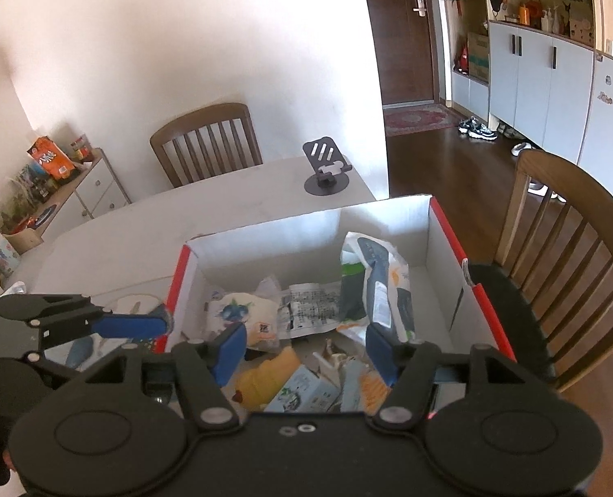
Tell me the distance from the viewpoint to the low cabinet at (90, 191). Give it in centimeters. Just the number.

104

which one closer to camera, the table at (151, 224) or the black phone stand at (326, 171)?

black phone stand

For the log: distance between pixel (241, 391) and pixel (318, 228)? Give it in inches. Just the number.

7

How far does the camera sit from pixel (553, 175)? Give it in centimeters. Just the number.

46

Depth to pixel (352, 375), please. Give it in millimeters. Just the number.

240

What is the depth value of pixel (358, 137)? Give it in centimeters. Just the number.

131

